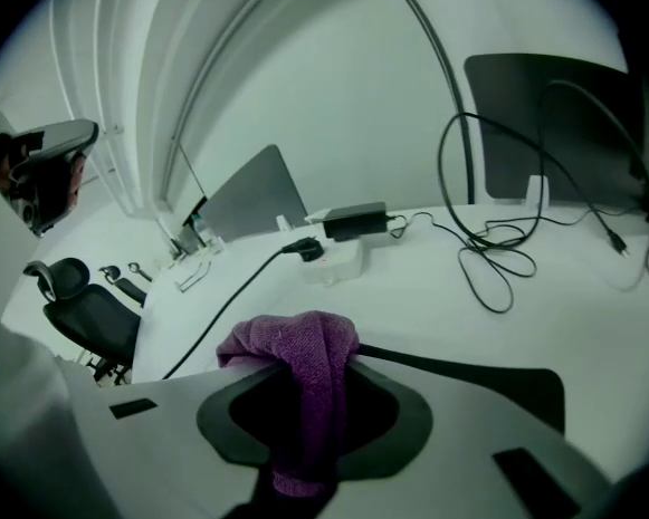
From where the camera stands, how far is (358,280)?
0.213m

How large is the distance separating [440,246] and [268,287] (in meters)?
0.276

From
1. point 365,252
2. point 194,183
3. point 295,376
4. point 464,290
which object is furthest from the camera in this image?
point 194,183

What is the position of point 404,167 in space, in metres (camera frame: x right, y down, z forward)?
(0.268, -0.306, 0.498)

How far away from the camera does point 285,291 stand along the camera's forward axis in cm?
25.2

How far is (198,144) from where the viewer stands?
0.931 meters

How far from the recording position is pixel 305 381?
78 millimetres

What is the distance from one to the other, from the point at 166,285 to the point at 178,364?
3.064ft

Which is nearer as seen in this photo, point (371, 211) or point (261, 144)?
point (371, 211)

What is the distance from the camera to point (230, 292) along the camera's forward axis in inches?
12.82

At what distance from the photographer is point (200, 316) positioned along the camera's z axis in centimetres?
29.1

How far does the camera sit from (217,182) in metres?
1.080

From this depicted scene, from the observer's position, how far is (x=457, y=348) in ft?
0.328

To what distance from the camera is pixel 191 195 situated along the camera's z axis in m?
1.443

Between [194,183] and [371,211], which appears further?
[194,183]

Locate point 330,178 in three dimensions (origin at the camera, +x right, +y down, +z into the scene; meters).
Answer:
(0.025, -0.339, 0.663)

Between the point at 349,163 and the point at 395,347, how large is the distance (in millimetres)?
636

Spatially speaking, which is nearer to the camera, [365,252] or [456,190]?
[365,252]

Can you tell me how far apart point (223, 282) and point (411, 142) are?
683mm

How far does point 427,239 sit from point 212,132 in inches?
50.78

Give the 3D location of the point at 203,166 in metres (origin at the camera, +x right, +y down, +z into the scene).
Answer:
(-0.930, -0.738, 1.049)

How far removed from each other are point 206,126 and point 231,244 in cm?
86.3

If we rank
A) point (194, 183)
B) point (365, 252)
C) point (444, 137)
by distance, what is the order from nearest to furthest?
point (444, 137), point (365, 252), point (194, 183)
